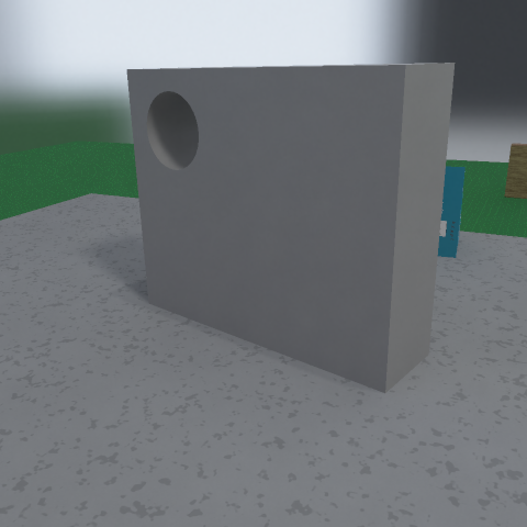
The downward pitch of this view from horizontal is 20°.
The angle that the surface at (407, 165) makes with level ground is 90°.
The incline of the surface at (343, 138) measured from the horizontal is 90°.
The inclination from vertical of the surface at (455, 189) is 0°.
